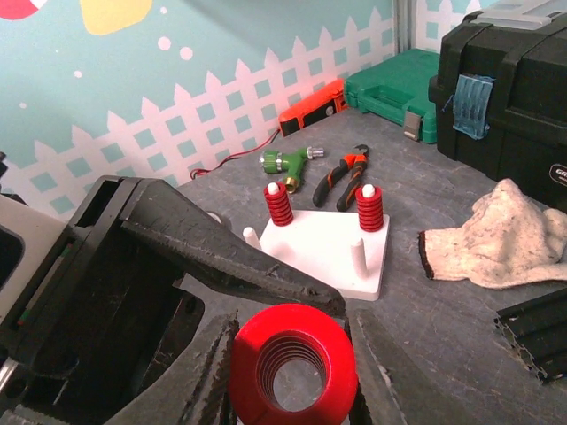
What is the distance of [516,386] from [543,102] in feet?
0.877

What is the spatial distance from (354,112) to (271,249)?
1.207 feet

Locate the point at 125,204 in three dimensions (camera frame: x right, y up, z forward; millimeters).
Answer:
(-57, 3, 126)

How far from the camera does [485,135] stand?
0.417 m

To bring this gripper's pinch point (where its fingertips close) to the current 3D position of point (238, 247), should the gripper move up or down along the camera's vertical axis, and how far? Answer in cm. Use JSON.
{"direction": "up", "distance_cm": 2.1}

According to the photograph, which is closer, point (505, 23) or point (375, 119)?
point (505, 23)

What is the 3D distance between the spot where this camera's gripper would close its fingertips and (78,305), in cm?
7.3

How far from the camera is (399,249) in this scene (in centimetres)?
40.3

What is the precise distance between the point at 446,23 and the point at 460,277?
51.4 cm

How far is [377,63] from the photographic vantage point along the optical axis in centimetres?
73.6

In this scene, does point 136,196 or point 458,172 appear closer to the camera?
point 136,196

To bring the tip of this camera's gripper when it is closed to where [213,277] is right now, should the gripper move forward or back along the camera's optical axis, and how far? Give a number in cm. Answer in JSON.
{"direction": "forward", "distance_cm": 3.7}

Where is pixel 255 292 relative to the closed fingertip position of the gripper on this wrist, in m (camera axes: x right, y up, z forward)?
(-0.011, 0.002, 0.035)

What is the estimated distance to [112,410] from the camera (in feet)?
0.434

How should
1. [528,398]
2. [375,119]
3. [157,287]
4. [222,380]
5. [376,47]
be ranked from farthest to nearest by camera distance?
[376,47] > [375,119] > [528,398] > [157,287] > [222,380]

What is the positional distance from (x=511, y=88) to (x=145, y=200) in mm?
392

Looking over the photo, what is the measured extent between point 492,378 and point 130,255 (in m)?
0.304

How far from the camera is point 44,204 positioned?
597 millimetres

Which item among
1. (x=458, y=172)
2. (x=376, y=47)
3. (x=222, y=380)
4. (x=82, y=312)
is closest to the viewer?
(x=222, y=380)

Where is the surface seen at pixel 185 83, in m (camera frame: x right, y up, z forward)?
(-0.166, 0.221, 0.595)

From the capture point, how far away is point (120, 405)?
0.135m

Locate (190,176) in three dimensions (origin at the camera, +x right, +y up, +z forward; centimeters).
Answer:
(-17.9, 6.8, 68.2)

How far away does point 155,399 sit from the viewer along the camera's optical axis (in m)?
0.055

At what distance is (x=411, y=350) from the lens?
0.316 m

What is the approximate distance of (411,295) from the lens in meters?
0.357

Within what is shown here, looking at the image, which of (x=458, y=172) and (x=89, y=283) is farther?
(x=458, y=172)

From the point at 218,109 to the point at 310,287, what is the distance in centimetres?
58.6
